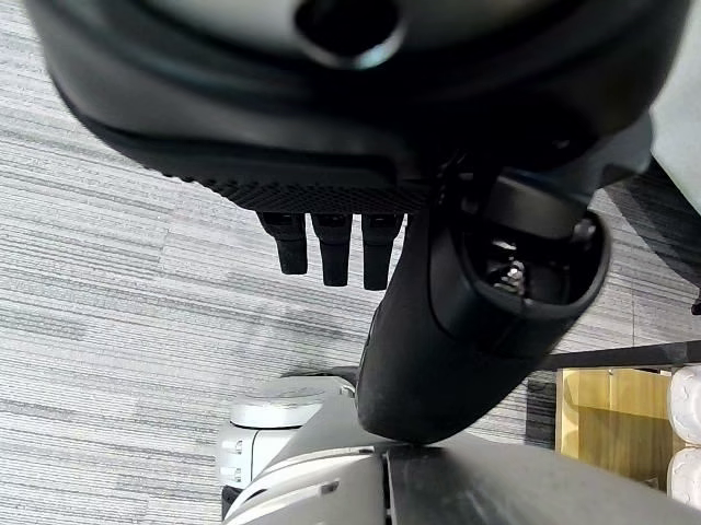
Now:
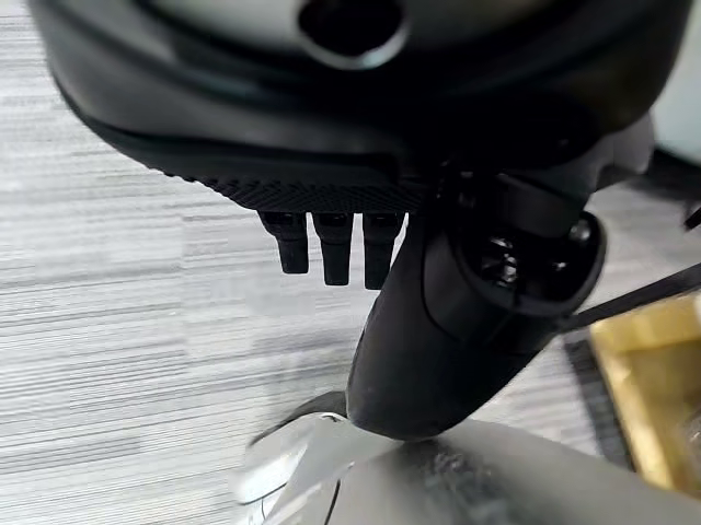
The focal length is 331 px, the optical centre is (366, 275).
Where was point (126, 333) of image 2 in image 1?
[110, 221]
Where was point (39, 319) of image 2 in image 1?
[30, 179]
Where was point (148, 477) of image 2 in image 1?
[89, 365]
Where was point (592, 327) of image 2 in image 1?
[562, 372]
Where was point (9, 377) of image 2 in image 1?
out of view
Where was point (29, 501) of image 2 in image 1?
out of view
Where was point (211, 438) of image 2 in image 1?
[162, 349]
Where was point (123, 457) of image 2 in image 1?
[71, 339]
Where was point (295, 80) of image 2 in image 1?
on the gripper
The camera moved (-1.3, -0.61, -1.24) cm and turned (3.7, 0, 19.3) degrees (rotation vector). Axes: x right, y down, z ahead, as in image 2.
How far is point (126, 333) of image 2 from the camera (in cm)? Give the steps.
Same point in image 1: (110, 221)
Lens distortion: small
Corrected for the turn = (110, 221) rotated by (-3.7, 0, -19.3) degrees = (110, 330)
Shift in x = 110 - 126 = -16 px
Pixels from centre = 110 - 366 = -256 px
Depth = (focal length * move right - pixels from centre * move ahead) / shift = (331 * (-1.3) - (-256) * (-1.24)) / (-16) = (-430.3 - 317.44) / (-16) = -747.74 / (-16) = 46.7 cm
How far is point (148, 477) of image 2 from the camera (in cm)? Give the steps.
Same point in image 1: (89, 365)
Lens distortion: small
Corrected for the turn = (89, 365) rotated by (-3.7, 0, -19.3) degrees = (131, 478)
Shift in x = 131 - 148 = -17 px
Pixels from centre = 131 - 366 = -235 px
Depth = (focal length * move right - pixels from centre * move ahead) / shift = (331 * (-1.3) - (-235) * (-1.24)) / (-17) = (-430.3 - 291.4) / (-17) = -721.7 / (-17) = 42.5 cm
